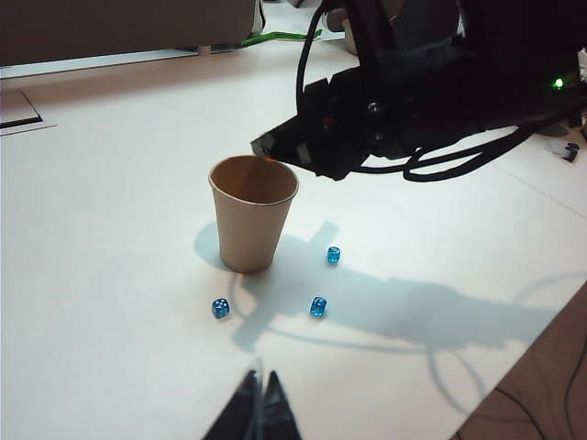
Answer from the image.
What is the remaining forward travel for the fingers to reach the paper cup at pixel column 253, row 187? I need it in mm.
295 mm
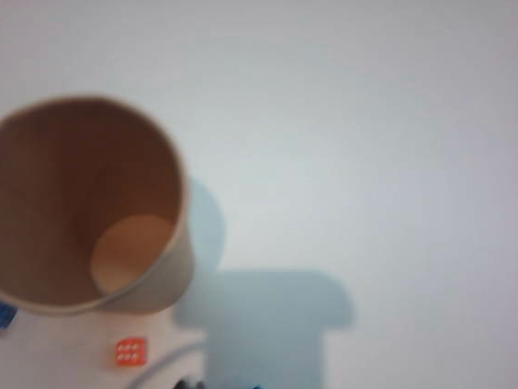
What is the remaining forward travel for the fingers to reach the paper cup at pixel column 72, row 201? I need it in mm.
99 mm
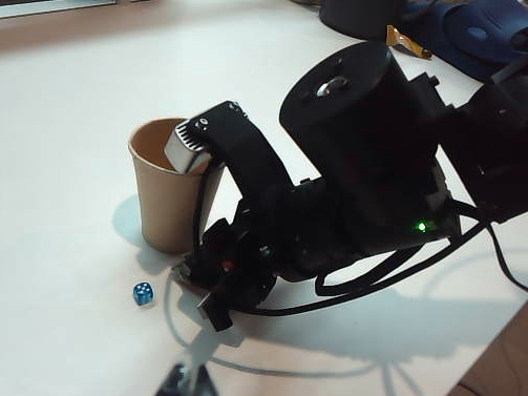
What is the remaining forward travel for the fingers to reach the paper cup at pixel column 168, row 192? I need it in mm.
232 mm
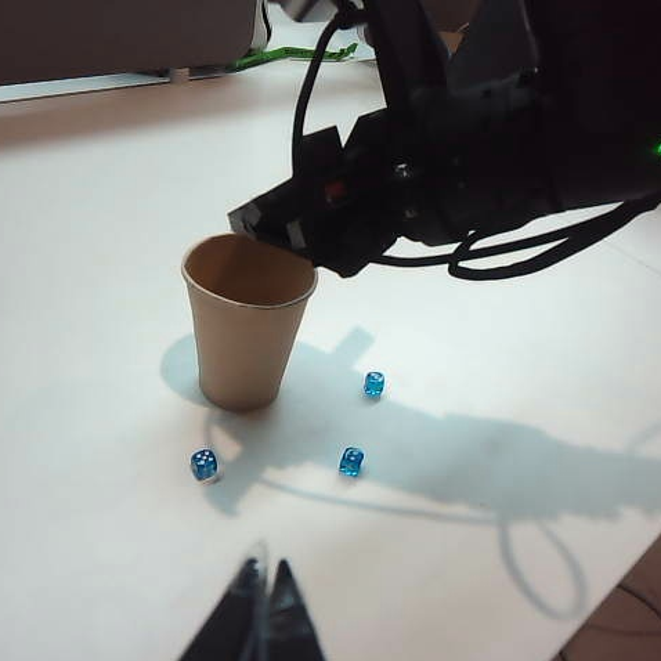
What is the remaining forward travel for the fingers to reach the paper cup at pixel column 250, row 289? I need it in mm.
295 mm
